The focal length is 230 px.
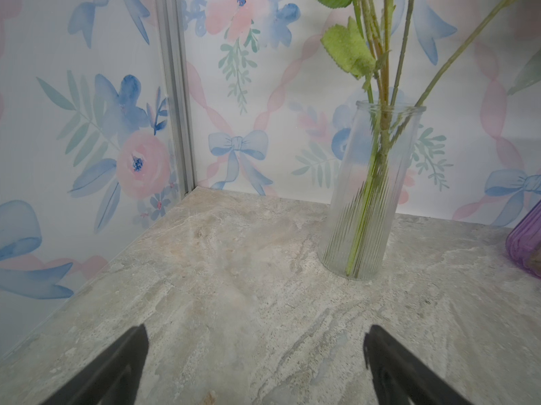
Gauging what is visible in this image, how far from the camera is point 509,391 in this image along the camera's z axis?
208 mm

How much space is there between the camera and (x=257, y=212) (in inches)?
17.62

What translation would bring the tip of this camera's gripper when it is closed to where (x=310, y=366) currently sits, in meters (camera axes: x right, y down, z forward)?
(0.044, 0.089, 0.116)

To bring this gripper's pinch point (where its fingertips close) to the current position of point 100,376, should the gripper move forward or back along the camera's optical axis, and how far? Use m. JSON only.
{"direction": "back", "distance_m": 0.030}

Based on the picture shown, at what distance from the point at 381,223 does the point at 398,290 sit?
0.088m

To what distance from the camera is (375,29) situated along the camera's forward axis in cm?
21.0

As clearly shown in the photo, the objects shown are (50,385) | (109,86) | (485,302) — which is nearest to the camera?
(50,385)

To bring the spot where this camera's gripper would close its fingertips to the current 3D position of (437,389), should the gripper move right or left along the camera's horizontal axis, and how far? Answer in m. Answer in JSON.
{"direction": "right", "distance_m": 0.052}

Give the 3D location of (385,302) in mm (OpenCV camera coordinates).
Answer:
(138, 114, 282)

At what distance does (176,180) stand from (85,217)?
23.7 centimetres

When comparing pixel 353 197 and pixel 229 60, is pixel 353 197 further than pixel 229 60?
No

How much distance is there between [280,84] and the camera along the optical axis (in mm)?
456

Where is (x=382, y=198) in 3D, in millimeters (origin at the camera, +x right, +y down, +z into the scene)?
(129, -4, 273)

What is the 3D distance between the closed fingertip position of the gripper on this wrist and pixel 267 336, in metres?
0.158

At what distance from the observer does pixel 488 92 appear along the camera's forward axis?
1.351 feet

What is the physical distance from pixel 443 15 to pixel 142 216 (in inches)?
23.95

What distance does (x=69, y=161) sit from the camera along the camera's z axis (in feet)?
0.926

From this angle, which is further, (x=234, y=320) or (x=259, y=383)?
(x=234, y=320)

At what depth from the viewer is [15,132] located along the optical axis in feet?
0.729

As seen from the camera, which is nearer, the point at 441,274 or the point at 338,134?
the point at 441,274

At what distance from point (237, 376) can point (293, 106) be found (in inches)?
16.96

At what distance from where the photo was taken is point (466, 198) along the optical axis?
479 millimetres

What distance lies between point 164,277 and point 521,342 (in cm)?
40.4

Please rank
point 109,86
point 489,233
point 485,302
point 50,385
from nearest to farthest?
point 50,385 < point 485,302 < point 109,86 < point 489,233

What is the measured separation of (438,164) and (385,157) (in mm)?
293

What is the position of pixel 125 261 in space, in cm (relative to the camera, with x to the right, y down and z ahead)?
(-20.5, 7.9, 30.5)

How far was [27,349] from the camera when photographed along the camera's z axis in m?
0.197
